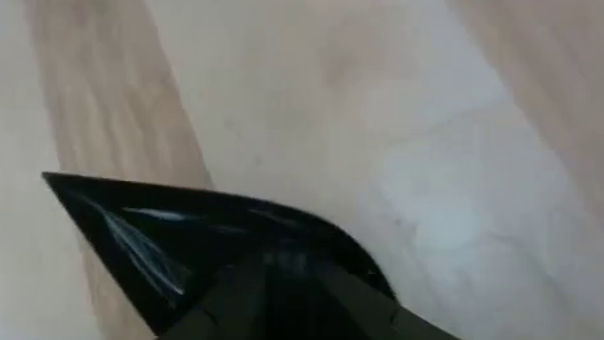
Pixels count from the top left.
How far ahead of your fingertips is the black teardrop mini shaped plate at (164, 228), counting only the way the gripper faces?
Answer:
12 mm in the pointing direction.
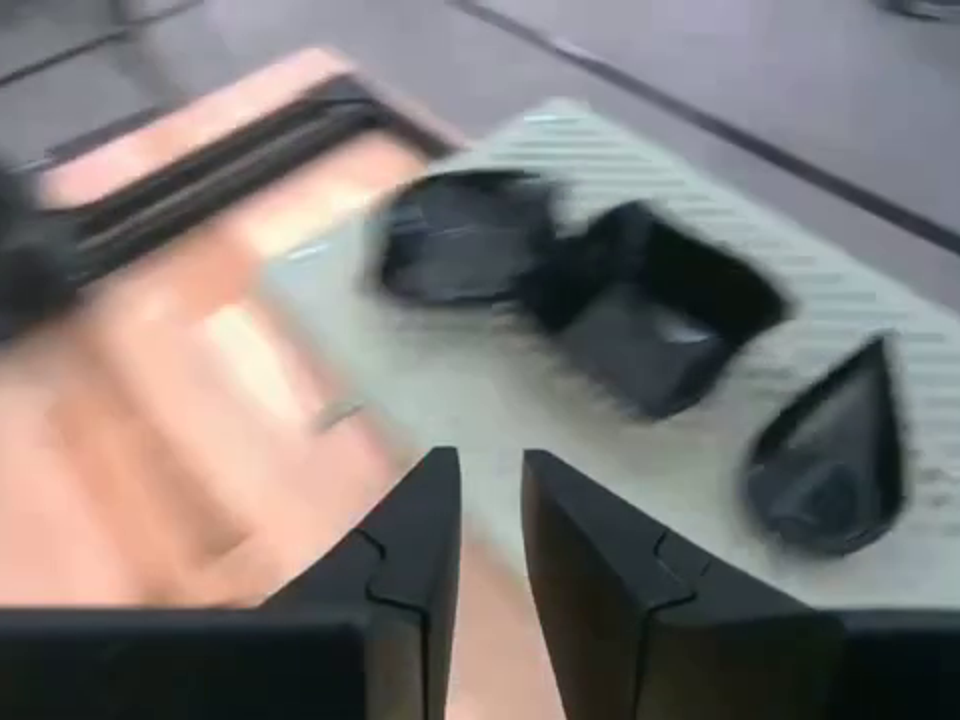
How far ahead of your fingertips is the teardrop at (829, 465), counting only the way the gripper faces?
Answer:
107 mm in the pointing direction.
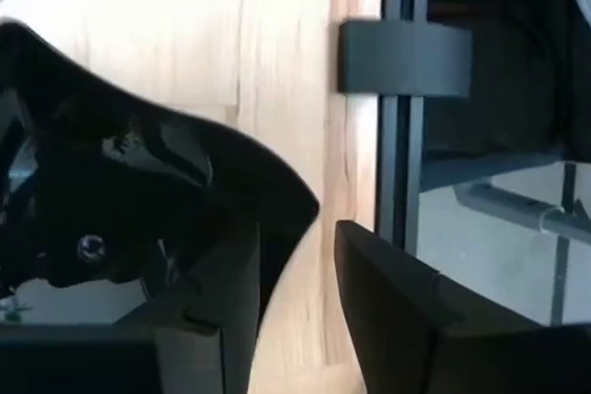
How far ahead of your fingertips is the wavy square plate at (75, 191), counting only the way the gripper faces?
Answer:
14 mm in the pointing direction.
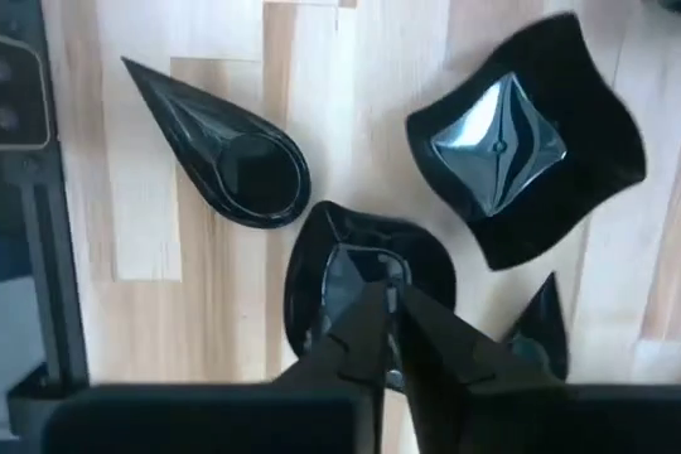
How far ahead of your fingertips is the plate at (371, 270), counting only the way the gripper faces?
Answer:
77 mm in the pointing direction.
